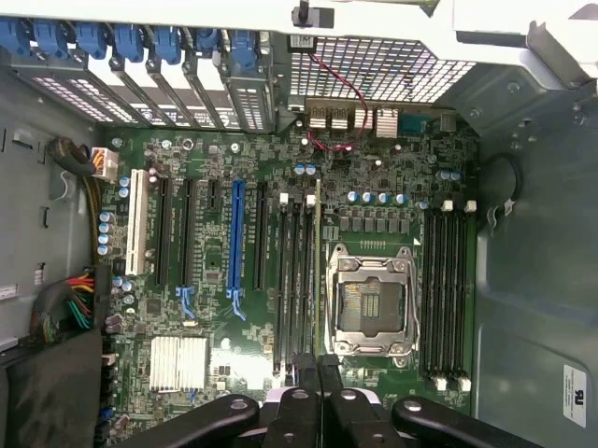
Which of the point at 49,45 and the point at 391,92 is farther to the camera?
the point at 391,92

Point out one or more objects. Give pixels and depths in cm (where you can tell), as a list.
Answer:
- ram [319,271]
- empty silver processor socket [371,303]: 31.2 cm

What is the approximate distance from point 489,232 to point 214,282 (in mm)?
235

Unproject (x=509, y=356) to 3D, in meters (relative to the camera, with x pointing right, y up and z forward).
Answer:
(0.156, -0.095, 0.270)

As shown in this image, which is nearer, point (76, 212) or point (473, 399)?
point (76, 212)

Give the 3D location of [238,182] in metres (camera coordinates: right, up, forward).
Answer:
(-0.049, 0.038, 0.305)

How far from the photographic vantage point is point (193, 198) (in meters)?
0.31

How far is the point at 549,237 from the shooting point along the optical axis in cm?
23.6

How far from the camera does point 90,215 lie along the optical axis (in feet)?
1.00

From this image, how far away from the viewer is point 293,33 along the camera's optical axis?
0.17m

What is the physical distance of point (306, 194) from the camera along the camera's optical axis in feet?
1.01

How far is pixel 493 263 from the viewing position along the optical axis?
0.30 meters

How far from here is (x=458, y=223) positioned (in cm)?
31.7

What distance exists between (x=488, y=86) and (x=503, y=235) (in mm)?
122

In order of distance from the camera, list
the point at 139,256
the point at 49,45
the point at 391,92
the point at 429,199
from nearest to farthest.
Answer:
the point at 49,45 → the point at 391,92 → the point at 139,256 → the point at 429,199

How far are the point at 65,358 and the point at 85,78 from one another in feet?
0.58

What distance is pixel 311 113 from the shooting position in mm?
302

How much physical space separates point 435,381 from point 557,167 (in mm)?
185
